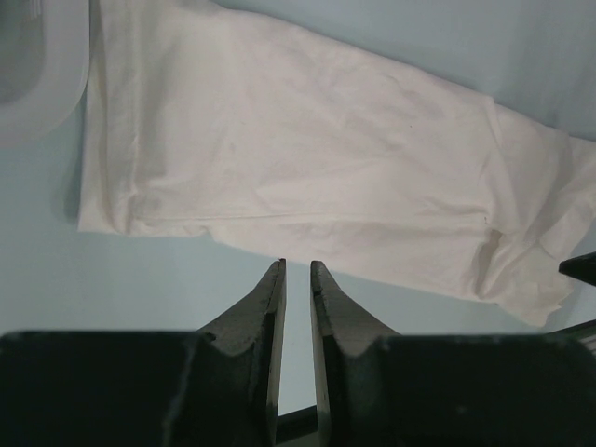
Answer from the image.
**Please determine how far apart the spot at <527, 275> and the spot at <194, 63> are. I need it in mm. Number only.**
503

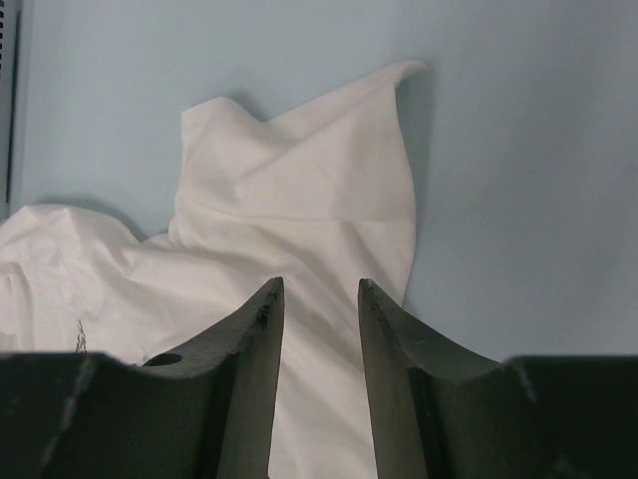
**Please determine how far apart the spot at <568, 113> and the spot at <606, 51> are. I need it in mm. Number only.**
26

